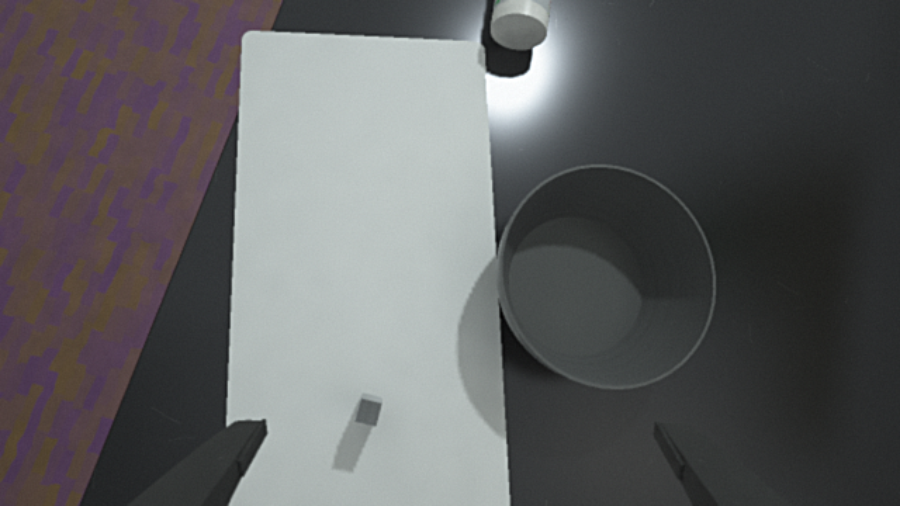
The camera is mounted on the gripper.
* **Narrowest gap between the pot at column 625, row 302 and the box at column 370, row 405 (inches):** 4.4
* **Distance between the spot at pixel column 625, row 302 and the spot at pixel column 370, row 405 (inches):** 9.8
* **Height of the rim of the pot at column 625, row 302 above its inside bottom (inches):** 2.8
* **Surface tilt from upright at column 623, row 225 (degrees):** 29
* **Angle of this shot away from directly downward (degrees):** 14
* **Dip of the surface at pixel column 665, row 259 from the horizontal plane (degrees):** 68
